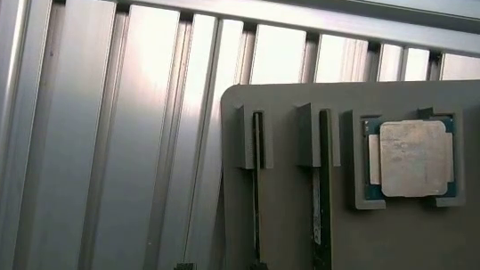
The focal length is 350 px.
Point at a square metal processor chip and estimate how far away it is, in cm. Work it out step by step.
Position in the image: (415, 147)
Edges: (416, 120), (416, 196)
Size in the image = 196 − 120 = 76 px
Physical size ≈ 4.3 cm
Distance = focal length × physical size / size in the image = 350 × 4.3 / 76 = 19.8 cm
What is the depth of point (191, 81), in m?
0.217
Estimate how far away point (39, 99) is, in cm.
21.6
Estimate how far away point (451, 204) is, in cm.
20.0
